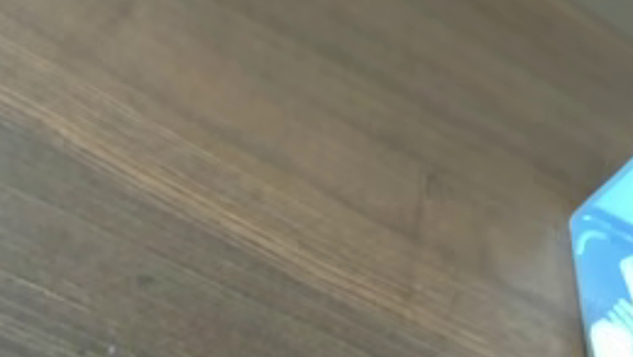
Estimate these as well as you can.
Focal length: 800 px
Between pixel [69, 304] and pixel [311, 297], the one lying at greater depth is pixel [311, 297].
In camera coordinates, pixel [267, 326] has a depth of 29.2 cm.
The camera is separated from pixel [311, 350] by 29.5 cm.
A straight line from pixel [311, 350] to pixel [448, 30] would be 26.8 cm long.
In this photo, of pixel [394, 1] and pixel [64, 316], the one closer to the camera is pixel [64, 316].
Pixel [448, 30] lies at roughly 49.7 cm from the camera.
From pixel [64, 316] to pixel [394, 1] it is 30.8 cm.
